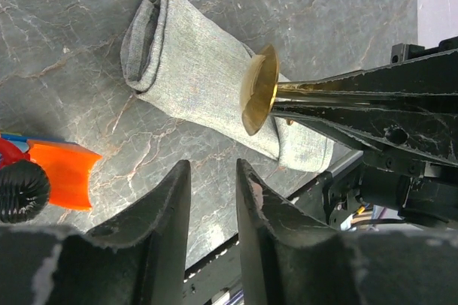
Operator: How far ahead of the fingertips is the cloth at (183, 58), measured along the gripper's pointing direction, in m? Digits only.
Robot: 0.116
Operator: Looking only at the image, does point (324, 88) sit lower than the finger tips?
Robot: no
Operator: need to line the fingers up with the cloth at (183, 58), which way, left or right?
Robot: left
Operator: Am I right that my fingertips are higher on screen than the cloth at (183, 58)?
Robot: no
